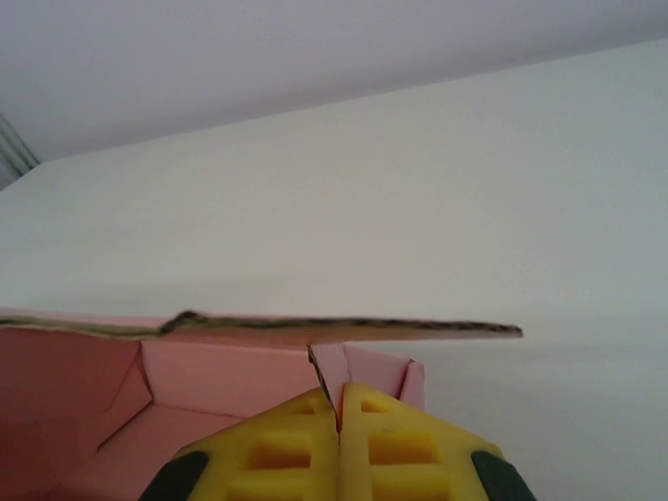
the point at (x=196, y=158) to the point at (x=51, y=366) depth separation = 322 mm.
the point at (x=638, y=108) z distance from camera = 320 mm.
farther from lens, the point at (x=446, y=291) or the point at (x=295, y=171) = The point at (x=295, y=171).
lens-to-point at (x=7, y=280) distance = 373 mm.
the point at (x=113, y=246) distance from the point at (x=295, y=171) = 181 mm.
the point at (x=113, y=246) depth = 370 mm.
